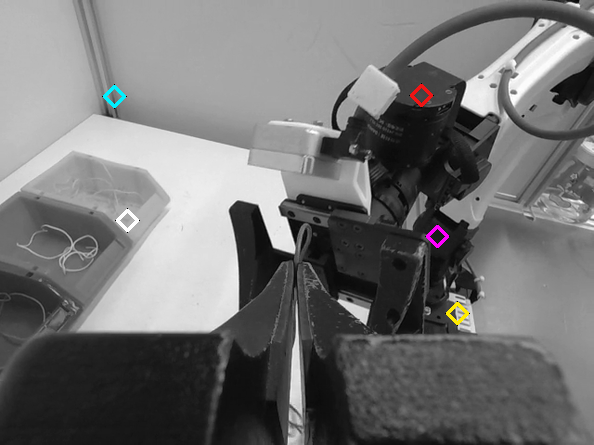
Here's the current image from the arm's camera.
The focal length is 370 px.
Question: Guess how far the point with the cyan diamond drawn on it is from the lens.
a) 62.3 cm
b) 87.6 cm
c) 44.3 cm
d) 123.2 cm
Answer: b)

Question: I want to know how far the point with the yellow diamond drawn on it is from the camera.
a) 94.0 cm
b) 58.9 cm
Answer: b)

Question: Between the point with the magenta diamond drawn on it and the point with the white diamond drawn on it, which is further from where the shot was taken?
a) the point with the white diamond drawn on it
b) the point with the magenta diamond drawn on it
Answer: a)

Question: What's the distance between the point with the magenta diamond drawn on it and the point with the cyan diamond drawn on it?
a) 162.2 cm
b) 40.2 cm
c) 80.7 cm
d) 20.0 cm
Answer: c)

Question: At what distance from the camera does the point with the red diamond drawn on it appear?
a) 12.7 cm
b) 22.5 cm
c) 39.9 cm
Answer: b)

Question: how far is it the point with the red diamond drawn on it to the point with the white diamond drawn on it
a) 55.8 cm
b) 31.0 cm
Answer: a)

